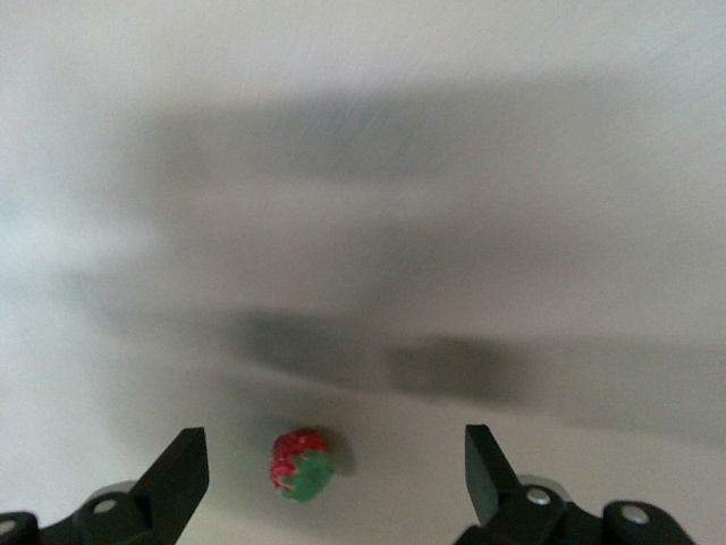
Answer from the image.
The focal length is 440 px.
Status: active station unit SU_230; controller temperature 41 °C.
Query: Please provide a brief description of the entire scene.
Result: A small object resembling a strawberry rests on a plain, pale surface. Two black gripper fingers extend into view from the bottom corners, one on either side of the object. Soft, blurred shadows fall across the surface.
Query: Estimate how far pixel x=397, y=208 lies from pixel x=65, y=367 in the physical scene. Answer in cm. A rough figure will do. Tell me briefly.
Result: Straight line: 29 cm.
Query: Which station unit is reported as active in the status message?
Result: The active station unit is SU_230.
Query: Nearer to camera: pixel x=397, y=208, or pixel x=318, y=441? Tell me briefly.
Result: Pixel x=397, y=208 is in front.
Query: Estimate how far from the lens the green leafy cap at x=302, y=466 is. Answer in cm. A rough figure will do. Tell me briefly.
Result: Its depth is about 21 cm.
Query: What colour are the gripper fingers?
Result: The gripper fingers are black.
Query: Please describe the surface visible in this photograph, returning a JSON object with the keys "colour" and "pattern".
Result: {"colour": "pale grey or off-white", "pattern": "plain"}
